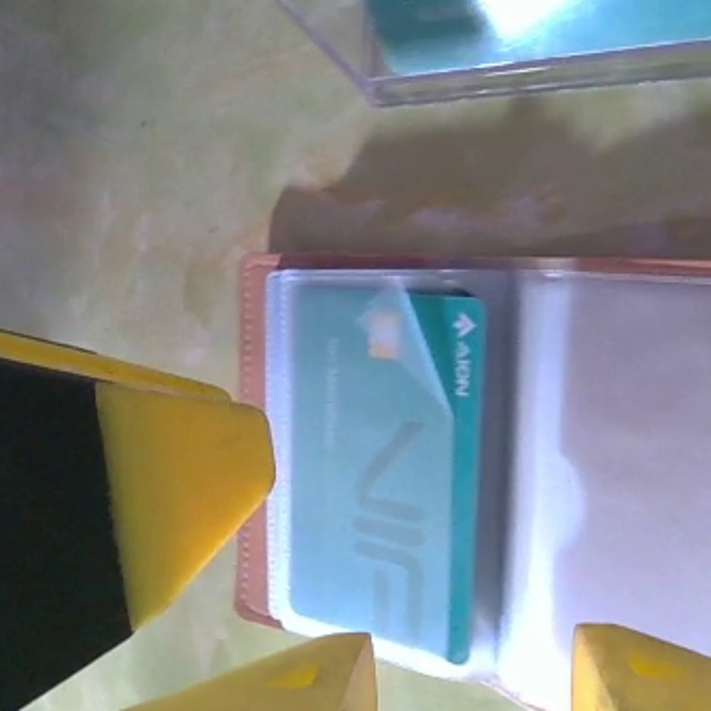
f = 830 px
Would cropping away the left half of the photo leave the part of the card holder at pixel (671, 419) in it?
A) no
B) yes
B
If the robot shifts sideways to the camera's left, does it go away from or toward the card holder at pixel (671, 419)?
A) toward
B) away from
B
